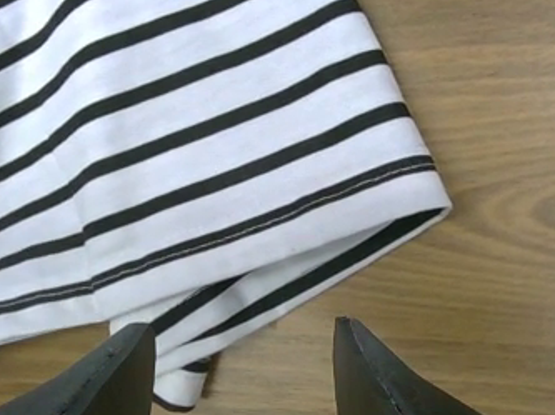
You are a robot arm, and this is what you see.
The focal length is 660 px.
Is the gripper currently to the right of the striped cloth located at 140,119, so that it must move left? yes
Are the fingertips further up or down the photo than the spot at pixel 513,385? up
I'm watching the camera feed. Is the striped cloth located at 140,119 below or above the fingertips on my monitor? above
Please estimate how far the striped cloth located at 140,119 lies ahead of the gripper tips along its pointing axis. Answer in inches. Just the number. 3.8
